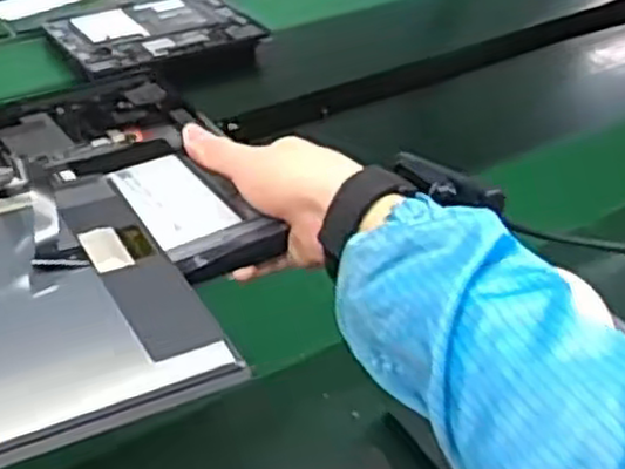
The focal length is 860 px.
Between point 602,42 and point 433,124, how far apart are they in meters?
0.298

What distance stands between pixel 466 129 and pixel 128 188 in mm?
1115

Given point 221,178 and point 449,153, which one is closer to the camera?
point 221,178

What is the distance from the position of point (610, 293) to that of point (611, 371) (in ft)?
2.004

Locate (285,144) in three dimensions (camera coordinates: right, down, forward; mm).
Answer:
(-17, -53, 526)

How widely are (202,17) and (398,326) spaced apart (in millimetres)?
820

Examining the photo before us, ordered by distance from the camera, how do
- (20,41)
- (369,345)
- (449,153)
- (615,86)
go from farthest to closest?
(449,153)
(615,86)
(20,41)
(369,345)

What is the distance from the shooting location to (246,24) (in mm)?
1141

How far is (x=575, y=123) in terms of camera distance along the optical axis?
1460 millimetres

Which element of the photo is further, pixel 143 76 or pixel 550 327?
pixel 143 76

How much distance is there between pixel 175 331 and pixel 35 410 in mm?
79

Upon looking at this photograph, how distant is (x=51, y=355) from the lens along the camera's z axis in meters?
0.388

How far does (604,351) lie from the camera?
370 millimetres

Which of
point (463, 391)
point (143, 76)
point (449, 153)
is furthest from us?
point (449, 153)

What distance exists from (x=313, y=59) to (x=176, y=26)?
0.675 m

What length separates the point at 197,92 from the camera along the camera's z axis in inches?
43.71

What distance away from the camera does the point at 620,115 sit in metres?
1.407

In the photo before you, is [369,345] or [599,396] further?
[369,345]

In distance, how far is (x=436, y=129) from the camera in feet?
5.098

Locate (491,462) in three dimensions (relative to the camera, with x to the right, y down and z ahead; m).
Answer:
(0.076, 0.098, 0.379)

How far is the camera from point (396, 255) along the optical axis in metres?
0.419

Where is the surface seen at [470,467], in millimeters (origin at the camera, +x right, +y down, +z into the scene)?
(70, 104, 392)

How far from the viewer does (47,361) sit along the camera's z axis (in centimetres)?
38.6
